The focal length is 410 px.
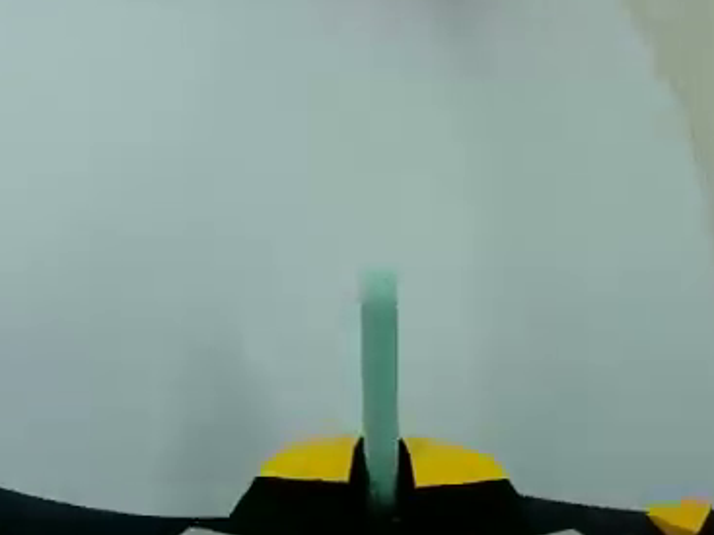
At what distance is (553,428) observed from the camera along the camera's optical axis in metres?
0.615

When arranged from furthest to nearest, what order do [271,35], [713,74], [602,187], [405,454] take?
[271,35]
[602,187]
[713,74]
[405,454]

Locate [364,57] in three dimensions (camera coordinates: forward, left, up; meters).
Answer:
(0.827, -0.012, 0.463)

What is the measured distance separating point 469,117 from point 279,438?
80.1 centimetres

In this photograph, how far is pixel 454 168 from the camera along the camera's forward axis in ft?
2.882

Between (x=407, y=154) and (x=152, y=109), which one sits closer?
(x=152, y=109)

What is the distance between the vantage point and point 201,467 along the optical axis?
0.538 metres

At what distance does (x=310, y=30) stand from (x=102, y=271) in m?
0.631

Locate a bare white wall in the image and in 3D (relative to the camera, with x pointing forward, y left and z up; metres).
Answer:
(137,158), at (0.574, 0.354, 0.168)

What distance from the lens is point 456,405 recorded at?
771mm

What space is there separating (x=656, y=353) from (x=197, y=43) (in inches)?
36.58

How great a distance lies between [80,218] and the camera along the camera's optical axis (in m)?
0.519

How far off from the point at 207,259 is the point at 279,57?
1.388 ft

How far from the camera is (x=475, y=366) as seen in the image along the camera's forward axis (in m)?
0.807

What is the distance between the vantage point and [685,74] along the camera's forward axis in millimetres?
427

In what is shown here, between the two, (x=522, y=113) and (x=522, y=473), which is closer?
(x=522, y=473)

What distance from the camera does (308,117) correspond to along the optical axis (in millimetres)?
735

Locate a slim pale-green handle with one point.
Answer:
(382, 372)

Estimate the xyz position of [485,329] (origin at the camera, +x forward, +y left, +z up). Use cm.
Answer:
(80.1, -25.9, -12.8)
